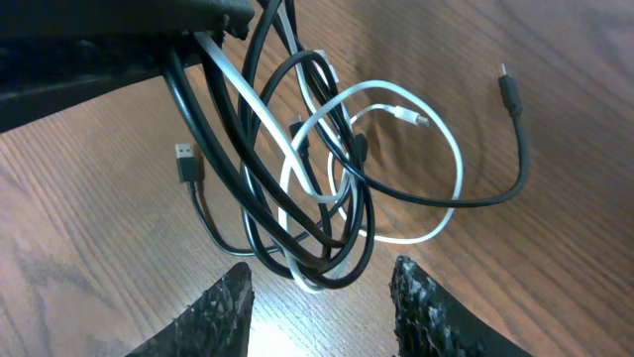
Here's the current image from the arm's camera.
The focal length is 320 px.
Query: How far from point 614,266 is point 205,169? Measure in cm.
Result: 31.2 centimeters
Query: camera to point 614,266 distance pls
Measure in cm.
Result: 21.7 centimeters
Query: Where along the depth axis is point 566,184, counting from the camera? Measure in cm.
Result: 23.2 centimeters
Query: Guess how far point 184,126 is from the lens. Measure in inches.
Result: 11.4 inches
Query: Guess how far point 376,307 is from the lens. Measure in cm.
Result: 23.4 centimeters
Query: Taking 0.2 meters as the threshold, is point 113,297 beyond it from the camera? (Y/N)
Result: Y
